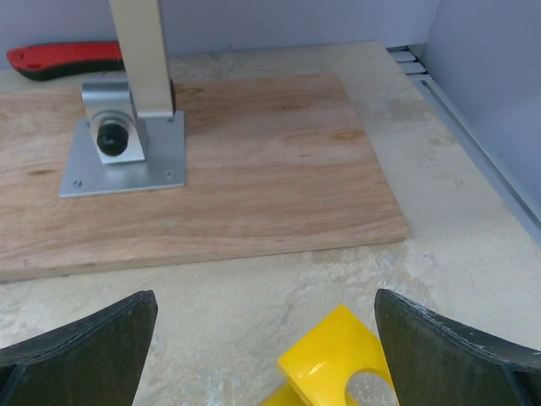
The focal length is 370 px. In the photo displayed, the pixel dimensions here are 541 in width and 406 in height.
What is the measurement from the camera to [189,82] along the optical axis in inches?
15.83

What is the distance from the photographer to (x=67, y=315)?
246 millimetres

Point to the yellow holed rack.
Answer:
(328, 362)

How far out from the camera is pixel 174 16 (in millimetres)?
427

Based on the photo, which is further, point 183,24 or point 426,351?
point 183,24

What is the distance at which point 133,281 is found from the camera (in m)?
0.263

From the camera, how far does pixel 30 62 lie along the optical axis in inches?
15.91

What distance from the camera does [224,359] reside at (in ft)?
0.758

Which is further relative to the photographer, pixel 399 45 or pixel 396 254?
pixel 399 45

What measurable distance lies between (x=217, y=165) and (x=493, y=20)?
1.101 feet

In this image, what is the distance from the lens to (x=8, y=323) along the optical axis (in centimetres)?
24.1

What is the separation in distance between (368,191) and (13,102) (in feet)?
1.174

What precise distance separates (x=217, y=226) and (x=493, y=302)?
0.208 m

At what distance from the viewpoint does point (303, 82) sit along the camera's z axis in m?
0.409

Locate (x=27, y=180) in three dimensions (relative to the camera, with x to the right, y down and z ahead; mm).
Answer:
(-200, -18, 303)

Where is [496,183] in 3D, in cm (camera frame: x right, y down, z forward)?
(22.1, -1.9, 35.9)

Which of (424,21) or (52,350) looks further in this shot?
(424,21)

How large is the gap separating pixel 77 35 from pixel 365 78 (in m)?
0.335
